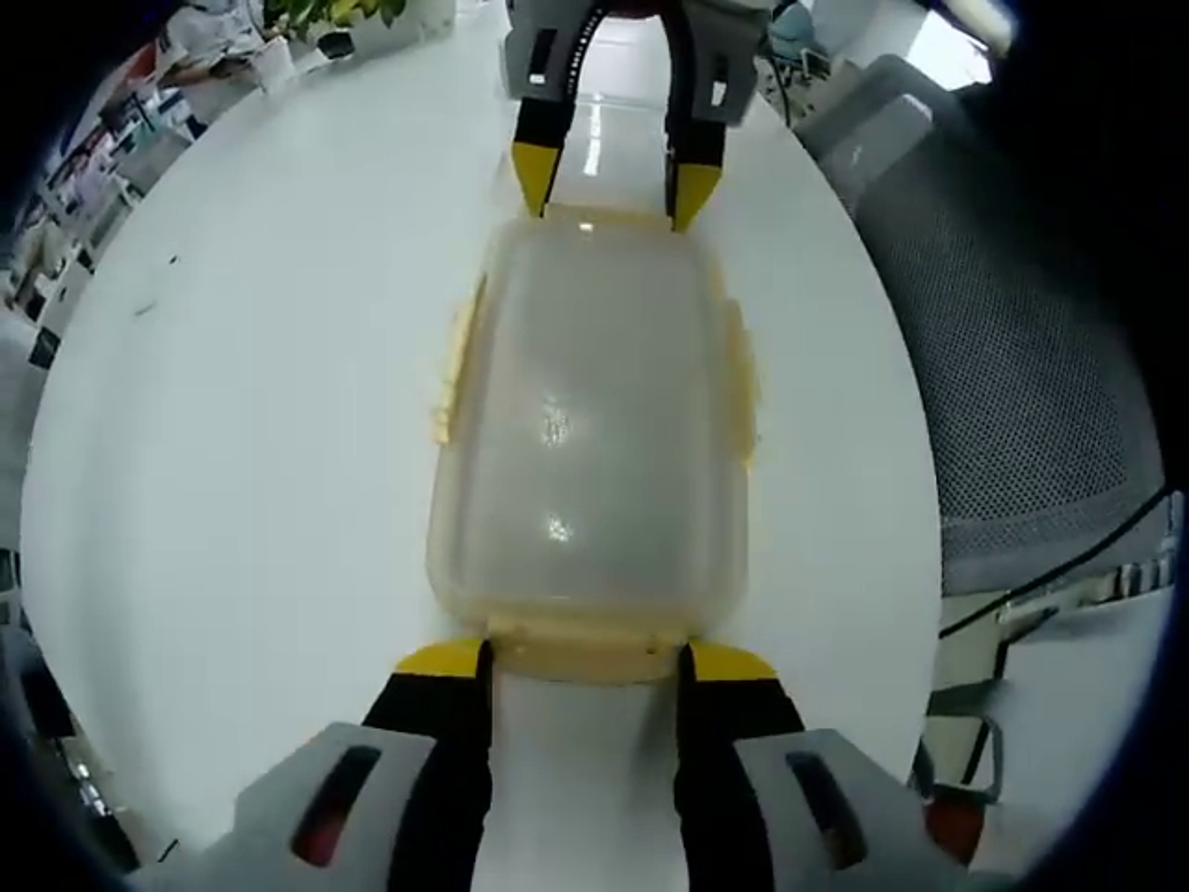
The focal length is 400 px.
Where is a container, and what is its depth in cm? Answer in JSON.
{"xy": [587, 515], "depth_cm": 12.8}
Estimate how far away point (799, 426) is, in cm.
15.4
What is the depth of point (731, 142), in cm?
22.2
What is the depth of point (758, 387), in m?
0.154
